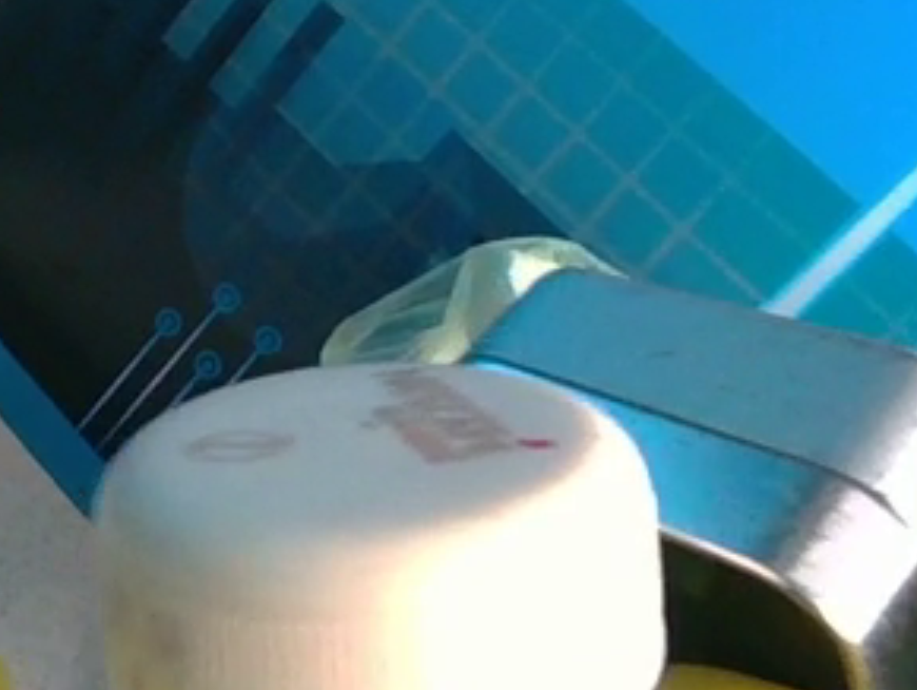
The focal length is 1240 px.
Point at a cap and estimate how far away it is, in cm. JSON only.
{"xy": [381, 574], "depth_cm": 6.2}
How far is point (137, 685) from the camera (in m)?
0.07
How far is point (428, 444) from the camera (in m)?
0.07
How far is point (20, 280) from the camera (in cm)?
80.2
